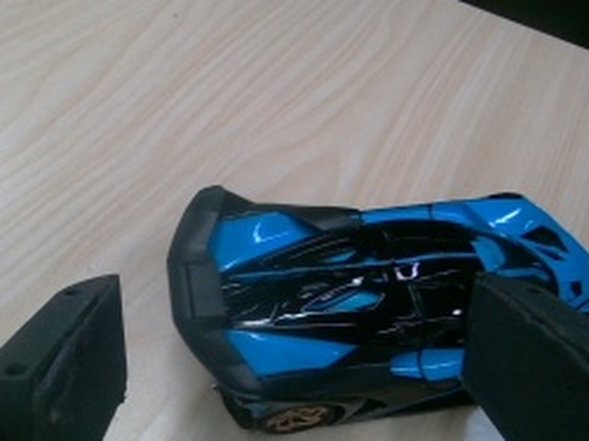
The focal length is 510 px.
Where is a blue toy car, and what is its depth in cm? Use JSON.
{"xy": [320, 292], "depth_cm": 13.9}
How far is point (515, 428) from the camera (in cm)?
7.6
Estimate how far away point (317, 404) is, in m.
0.129
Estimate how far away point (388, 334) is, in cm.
13.5
